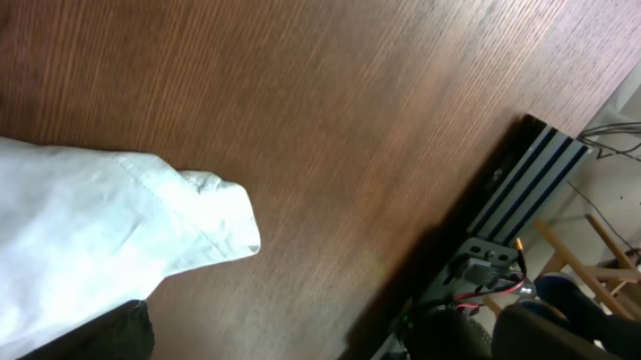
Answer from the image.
Measured from the camera, the closer of the ribbed black metal rail at x=535, y=178 and the spot at x=190, y=19 is the spot at x=190, y=19.
In this image, the depth of the spot at x=537, y=145 is roughly 27cm.
The distance from the camera to the spot at x=624, y=192 is 145cm.
The spot at x=544, y=99 appears at a camera distance of 28cm.
In camera coordinates, the spot at x=311, y=134 has a depth of 25cm.
